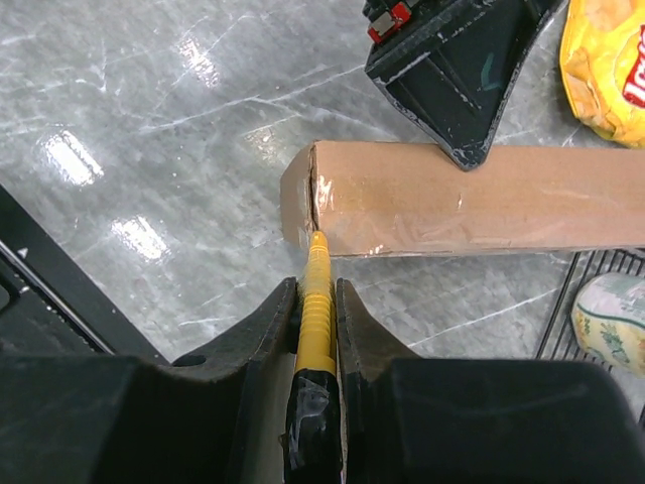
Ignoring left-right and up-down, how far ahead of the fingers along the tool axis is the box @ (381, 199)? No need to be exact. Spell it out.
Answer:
seventy-one millimetres
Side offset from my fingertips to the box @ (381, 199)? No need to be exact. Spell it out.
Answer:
thirty-two millimetres right
